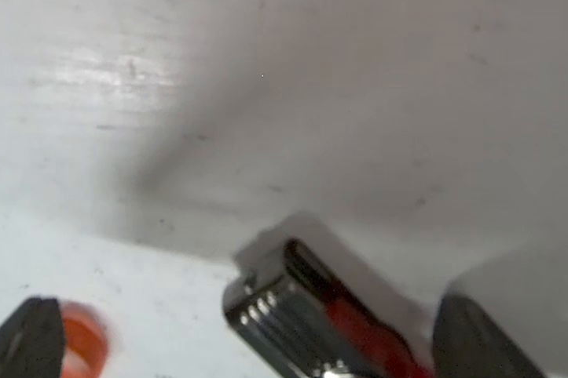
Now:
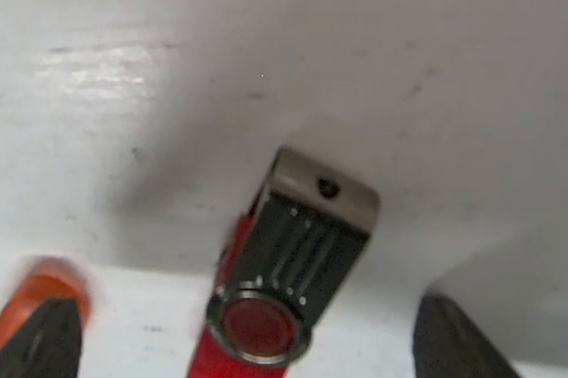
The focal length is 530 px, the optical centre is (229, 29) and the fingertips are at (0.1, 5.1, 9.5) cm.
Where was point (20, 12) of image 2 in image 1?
[72, 91]
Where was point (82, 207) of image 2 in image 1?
[109, 263]
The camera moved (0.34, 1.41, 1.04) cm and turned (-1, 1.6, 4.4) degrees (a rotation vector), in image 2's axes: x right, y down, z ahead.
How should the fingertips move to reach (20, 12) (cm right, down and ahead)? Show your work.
Same point in image 1: (72, 91)
Lens distortion: small
Corrected for the turn = (72, 91) rotated by (1, -1.6, -4.4) degrees = (61, 95)
Disparity in y = 95 − 12 = 83 px
Pixels from centre = 95 − 29 = 66 px
Depth = (focal length × move down − pixels from centre × move ahead) ÷ disparity = (530 × 1.41 − 66 × 1.04) ÷ 83 = (747.3 − 68.64) ÷ 83 = 678.66 ÷ 83 = 8.2 cm
Right of the camera = (x − centre x) × depth ÷ focal length = (20 − 229) × 8.2 ÷ 530 = -3.2 cm
Down from the camera = (y − centre y) × depth ÷ focal length = (12 − 29) × 8.2 ÷ 530 = -0.3 cm
Offset = (right, down, depth) − fingertips = (-3.2, -0.3, 8.2) − (0.1, 5.1, 9.5) = (-3.3, -5.4, -1.3) cm
Would closing now pinch that exact spot? no
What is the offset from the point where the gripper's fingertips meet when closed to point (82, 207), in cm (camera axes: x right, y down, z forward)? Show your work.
Same point in image 1: (109, 263)
Lens distortion: small
Corrected for the turn = (109, 263) rotated by (1, -1.6, -4.4) degrees = (112, 262)
Disparity in y = 262 − 207 = 55 px
Pixels from centre = 262 − 29 = 233 px
Depth = (focal length × move down − pixels from centre × move ahead) ÷ disparity = (530 × 1.41 − 233 × 1.04) ÷ 55 = (747.3 − 242.32) ÷ 55 = 504.98 ÷ 55 = 9.2 cm
Right of the camera ≈ -2.6 cm
Down from the camera ≈ 2.9 cm
Offset = (right, down, depth) − fingertips = (-2.6, 2.9, 9.2) − (0.1, 5.1, 9.5) = (-2.7, -2.2, -0.3) cm
Would closing now pinch that exact spot? no
